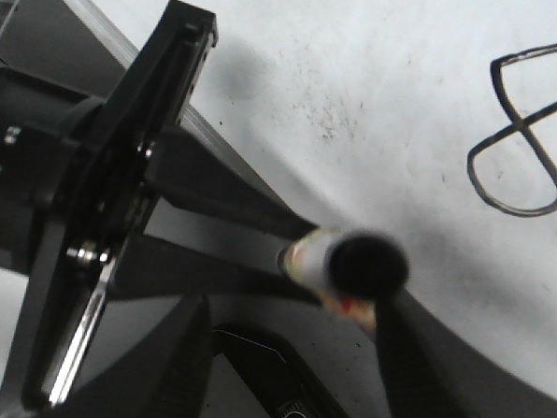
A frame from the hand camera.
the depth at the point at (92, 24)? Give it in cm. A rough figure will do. roughly 34 cm
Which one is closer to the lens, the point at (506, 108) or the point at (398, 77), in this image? the point at (506, 108)
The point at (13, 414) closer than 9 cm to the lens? no
